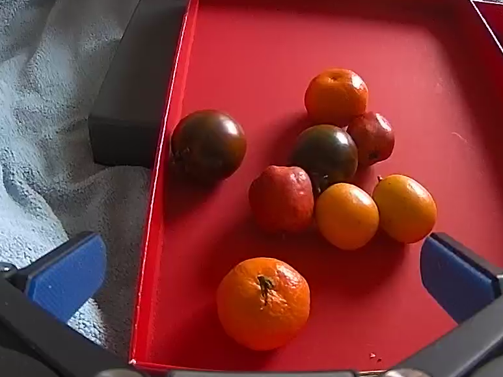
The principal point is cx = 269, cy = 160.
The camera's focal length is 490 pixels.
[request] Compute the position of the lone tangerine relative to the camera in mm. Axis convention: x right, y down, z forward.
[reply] -1, 72, 188
